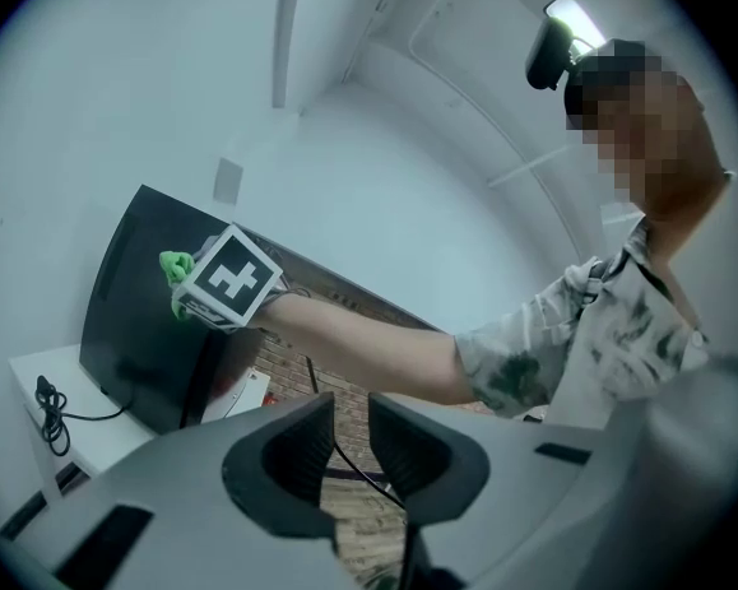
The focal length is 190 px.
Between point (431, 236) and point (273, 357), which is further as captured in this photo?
point (431, 236)

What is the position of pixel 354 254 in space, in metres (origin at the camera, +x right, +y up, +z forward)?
(-0.084, 0.249, 1.152)

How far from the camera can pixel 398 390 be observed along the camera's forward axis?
0.214 meters

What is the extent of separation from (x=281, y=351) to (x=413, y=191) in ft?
4.844

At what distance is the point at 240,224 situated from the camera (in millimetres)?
901

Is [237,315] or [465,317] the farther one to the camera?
[465,317]

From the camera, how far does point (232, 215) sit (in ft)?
2.878

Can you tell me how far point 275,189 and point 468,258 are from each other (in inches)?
61.15

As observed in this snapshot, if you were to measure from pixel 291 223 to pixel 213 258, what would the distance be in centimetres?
101.7

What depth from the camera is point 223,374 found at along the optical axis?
305mm

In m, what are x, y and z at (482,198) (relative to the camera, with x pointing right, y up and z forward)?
(1.182, 0.996, 1.731)

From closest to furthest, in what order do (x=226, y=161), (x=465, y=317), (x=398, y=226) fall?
(x=226, y=161)
(x=398, y=226)
(x=465, y=317)

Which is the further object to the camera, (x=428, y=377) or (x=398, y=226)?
(x=398, y=226)

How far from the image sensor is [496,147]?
1.413 m

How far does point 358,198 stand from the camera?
1.179m

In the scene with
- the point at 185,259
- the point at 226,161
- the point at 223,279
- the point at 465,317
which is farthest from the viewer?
the point at 465,317

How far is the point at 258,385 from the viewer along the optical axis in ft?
2.379

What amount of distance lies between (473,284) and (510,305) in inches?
26.98

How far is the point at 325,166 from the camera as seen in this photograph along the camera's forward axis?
1103mm

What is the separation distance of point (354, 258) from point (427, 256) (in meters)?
0.563

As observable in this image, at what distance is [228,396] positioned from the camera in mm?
386

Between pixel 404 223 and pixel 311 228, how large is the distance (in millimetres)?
648

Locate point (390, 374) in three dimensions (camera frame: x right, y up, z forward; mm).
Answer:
(25, -90, 209)
